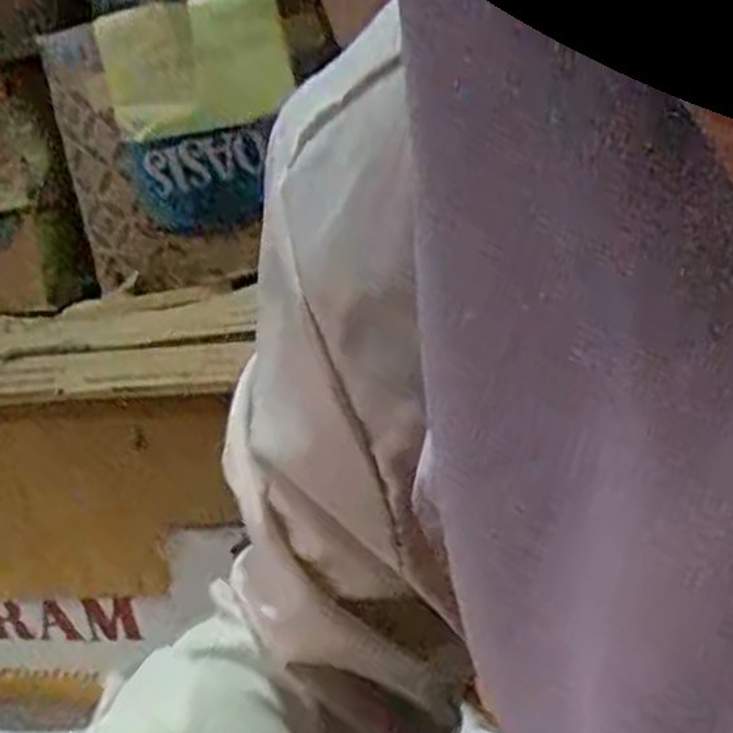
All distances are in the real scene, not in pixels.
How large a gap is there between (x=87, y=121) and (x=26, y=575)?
0.367 meters

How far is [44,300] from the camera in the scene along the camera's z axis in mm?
781

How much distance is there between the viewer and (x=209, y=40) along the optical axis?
25.98 inches

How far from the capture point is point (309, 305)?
0.814 ft

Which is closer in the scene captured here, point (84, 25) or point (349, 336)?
point (349, 336)

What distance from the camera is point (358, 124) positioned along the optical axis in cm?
23.3

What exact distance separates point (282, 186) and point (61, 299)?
0.590m

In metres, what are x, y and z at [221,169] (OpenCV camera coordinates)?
(-0.107, -0.146, 0.694)

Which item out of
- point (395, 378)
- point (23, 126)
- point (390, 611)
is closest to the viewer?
point (395, 378)

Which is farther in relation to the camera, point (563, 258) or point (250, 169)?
point (250, 169)

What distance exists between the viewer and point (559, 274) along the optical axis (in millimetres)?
202

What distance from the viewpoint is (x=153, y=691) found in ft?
1.147

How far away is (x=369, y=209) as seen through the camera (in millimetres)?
231

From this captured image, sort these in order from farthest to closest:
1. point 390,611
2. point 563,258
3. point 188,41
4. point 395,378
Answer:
point 188,41, point 390,611, point 395,378, point 563,258

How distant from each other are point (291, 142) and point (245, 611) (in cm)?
19.3

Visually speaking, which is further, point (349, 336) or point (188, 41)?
point (188, 41)

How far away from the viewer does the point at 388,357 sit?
24.1 centimetres

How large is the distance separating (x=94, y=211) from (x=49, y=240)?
83 mm

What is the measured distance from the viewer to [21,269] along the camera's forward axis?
2.500 ft

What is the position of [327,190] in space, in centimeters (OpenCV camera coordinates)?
(-1.0, -4.5, 24.1)

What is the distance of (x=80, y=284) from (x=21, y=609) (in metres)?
0.286

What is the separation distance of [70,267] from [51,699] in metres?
0.406

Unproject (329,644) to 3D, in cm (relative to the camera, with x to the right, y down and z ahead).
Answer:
(-1.3, 9.8, 33.0)
